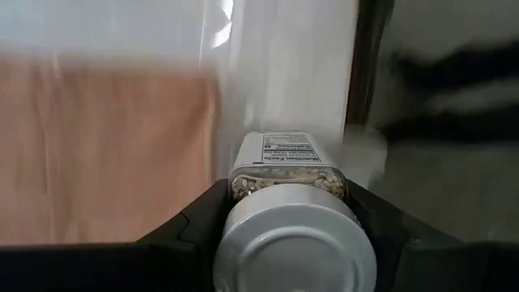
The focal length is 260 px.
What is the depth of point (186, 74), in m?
0.29
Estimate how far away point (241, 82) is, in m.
0.30
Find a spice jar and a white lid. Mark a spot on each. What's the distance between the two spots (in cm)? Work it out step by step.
Spice jar: pixel (289, 175), depth: about 9.0 cm
White lid: pixel (293, 242), depth: about 6.7 cm
Offset in the image plane: about 1.5 cm
Depth offset = 9.0 - 6.7 = 2.3 cm
Straight-line distance = sqrt(offset in the image plane^2 + depth offset^2) = sqrt(1.5^2 + 2.3^2) = 2.7 cm
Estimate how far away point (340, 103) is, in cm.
31.6
